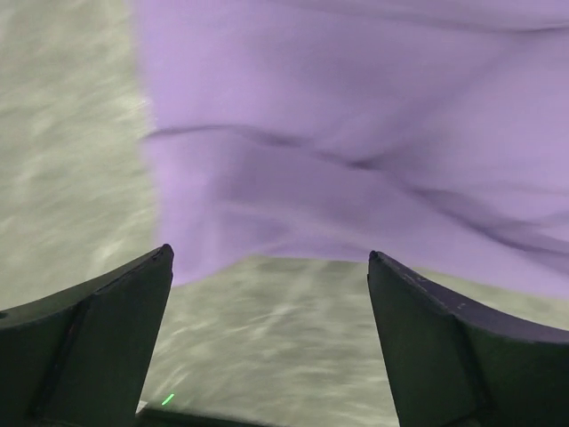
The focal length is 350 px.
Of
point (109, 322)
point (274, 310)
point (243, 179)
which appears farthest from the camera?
point (274, 310)

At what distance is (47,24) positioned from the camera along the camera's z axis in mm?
181

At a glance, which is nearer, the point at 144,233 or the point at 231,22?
the point at 231,22

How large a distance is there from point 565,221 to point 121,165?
0.288 meters

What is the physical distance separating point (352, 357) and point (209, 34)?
0.859ft

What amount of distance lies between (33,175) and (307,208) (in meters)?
0.178

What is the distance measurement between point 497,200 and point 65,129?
270 mm

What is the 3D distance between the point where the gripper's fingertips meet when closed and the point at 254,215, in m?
0.083

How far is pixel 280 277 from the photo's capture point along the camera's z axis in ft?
0.838

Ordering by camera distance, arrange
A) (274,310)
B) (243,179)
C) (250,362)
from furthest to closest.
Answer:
(250,362)
(274,310)
(243,179)

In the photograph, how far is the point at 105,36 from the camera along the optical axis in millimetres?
182

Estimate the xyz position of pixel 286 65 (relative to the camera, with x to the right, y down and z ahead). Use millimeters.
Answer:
(2, -81, 186)

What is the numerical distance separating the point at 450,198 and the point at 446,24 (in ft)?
0.325

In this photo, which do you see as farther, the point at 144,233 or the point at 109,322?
the point at 144,233

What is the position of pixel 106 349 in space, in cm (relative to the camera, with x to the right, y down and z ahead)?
(-4.8, 3.6, 9.4)

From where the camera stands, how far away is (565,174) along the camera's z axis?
8.25 inches

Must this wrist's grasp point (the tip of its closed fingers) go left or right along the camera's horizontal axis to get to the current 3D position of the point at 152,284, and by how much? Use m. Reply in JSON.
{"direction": "left", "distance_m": 0.042}

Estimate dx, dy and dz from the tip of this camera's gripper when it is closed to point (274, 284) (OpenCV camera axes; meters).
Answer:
(-0.001, 0.033, 0.109)

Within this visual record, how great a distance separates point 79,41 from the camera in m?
0.184

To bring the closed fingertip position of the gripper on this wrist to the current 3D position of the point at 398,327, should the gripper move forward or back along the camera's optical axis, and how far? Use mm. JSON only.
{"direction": "back", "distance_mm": 40}

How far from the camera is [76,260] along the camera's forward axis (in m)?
0.254

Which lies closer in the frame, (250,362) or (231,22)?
(231,22)

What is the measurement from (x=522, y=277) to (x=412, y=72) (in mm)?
169

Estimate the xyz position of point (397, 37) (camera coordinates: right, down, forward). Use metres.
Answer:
(0.059, -0.092, 0.179)

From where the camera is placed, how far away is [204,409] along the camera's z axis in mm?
337

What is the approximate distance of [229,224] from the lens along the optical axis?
0.235m

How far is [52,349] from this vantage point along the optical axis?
7.3 cm
